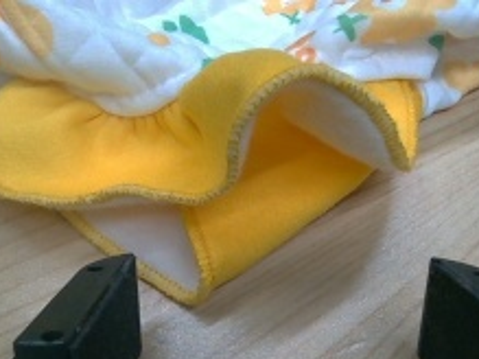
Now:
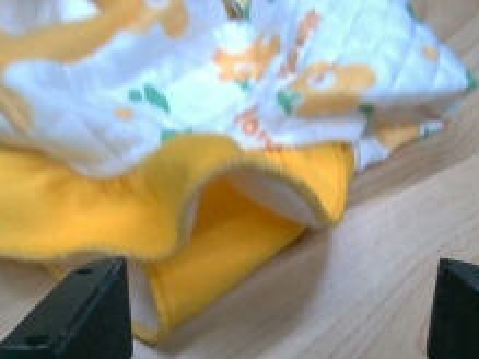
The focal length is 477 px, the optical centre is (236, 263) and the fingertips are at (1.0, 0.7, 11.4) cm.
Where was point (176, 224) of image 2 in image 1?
[225, 154]
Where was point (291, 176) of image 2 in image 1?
[369, 94]
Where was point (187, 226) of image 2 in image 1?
[239, 155]
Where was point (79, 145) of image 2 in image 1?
[107, 74]
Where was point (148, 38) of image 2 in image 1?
out of view
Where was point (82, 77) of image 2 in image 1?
[110, 4]
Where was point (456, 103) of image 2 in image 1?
out of view
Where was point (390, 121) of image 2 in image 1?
[461, 60]
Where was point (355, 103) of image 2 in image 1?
[429, 29]
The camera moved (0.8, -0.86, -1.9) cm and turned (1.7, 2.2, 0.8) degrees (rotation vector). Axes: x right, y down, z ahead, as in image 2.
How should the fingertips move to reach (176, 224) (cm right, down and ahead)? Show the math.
In image 1: (225, 154)
Lens distortion: small
Corrected for the turn = (225, 154) rotated by (-1.7, -2.2, -0.8) degrees = (205, 169)
Parallax in y = 169 - 224 = -55 px
Pixels from centre = 169 - 263 = -94 px
Depth = (focal length * move down - pixels from centre * move ahead) / parallax = (477 * (-0.86) - (-94) * (-1.9)) / (-55) = (-410.22 - 178.6) / (-55) = -588.82 / (-55) = 10.7 cm
Right of the camera = (x - centre x) * depth / focal length = (176 - 236) * 10.7 / 477 = -1.3 cm
Down from the camera = (y - centre y) * depth / focal length = (224 - 263) * 10.7 / 477 = -0.9 cm
Offset = (right, down, depth) - fingertips = (-1.3, -0.9, 10.7) - (1.0, 0.7, 11.4) = (-2.3, -1.6, -0.7) cm
Would closing now pinch that exact spot? maybe
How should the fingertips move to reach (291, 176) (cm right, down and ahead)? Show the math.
In image 1: (369, 94)
Lens distortion: small
Corrected for the turn = (369, 94) rotated by (-1.7, -2.2, -0.8) degrees = (346, 110)
Parallax in y = 110 - 176 = -66 px
Pixels from centre = 110 - 263 = -153 px
Depth = (focal length * move down - pixels from centre * move ahead) / parallax = (477 * (-0.86) - (-153) * (-1.9)) / (-66) = (-410.22 - 290.7) / (-66) = -700.92 / (-66) = 10.6 cm
Right of the camera = (x - centre x) * depth / focal length = (291 - 236) * 10.6 / 477 = 1.2 cm
Down from the camera = (y - centre y) * depth / focal length = (176 - 263) * 10.6 / 477 = -1.9 cm
Offset = (right, down, depth) - fingertips = (1.2, -1.9, 10.6) - (1.0, 0.7, 11.4) = (0.2, -2.6, -0.8) cm
Would closing now pinch that exact spot? no
